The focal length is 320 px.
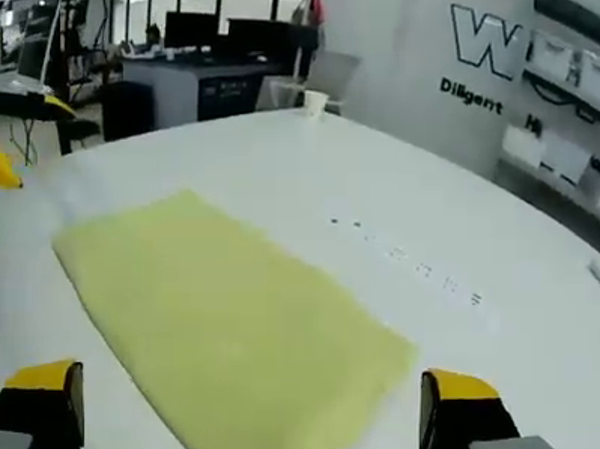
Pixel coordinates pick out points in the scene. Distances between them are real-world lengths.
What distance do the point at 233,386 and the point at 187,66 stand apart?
216.3cm

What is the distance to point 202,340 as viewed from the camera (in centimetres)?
24.3

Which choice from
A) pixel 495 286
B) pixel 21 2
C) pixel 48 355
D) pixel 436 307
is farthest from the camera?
pixel 21 2

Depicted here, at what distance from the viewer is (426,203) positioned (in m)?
0.576

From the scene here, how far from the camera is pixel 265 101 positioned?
2262 mm

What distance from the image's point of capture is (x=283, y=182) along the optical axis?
53.4cm

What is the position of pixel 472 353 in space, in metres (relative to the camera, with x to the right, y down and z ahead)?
(0.193, 0.136, 0.289)

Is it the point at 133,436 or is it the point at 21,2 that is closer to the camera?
the point at 133,436

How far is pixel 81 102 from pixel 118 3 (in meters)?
3.192

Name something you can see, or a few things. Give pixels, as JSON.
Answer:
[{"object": "white table", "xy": [530, 361]}]

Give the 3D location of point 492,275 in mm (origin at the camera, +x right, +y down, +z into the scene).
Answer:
(297, 75, 418)

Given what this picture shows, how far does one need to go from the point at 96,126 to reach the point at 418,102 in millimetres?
2979

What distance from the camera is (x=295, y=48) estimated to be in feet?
7.604

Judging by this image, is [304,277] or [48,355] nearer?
[48,355]

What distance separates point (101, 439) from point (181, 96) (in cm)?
228.7

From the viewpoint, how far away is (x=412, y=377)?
0.256 meters

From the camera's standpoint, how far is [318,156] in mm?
666

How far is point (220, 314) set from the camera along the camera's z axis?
0.271m
